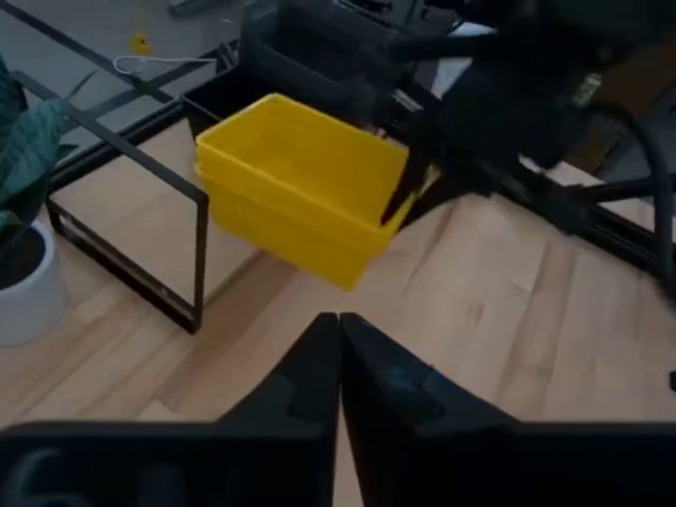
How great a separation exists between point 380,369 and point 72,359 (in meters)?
0.403

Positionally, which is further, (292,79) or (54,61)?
(54,61)

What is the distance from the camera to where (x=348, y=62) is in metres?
0.619

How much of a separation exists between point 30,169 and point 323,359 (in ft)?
0.996

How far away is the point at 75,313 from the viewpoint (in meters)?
0.414

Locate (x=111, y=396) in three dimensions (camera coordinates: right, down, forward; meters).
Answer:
(-0.196, 0.124, 0.378)

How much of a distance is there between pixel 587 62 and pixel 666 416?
471 mm

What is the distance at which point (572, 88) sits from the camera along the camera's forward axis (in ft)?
0.892

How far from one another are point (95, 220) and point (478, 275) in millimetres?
461

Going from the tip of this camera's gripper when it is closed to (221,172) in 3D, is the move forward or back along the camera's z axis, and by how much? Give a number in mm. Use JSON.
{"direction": "forward", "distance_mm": 222}

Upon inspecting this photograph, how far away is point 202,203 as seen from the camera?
30.9cm

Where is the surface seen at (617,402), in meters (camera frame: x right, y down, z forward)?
(0.315, 0.168, 0.539)

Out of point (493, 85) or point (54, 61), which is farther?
point (54, 61)

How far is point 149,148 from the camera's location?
1.729 feet

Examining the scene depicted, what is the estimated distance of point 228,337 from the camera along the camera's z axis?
0.448 metres

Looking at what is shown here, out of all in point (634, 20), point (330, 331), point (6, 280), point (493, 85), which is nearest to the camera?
point (330, 331)

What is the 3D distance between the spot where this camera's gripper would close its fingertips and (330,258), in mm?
230

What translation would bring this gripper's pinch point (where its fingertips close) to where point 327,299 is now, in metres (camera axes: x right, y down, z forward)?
(-0.014, 0.031, 0.403)

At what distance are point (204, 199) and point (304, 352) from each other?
0.250 metres

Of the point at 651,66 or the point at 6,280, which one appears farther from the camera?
the point at 651,66

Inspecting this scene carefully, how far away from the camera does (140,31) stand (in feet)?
7.860

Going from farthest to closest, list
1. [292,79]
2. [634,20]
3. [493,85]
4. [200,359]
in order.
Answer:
1. [292,79]
2. [200,359]
3. [493,85]
4. [634,20]

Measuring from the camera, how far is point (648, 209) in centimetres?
83.0

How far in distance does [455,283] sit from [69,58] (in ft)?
7.586

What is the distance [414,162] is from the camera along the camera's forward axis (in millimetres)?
318

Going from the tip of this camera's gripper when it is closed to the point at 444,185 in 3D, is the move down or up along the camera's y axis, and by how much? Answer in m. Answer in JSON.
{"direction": "up", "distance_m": 0.068}

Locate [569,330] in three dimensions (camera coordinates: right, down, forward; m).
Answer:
(0.287, 0.096, 0.591)
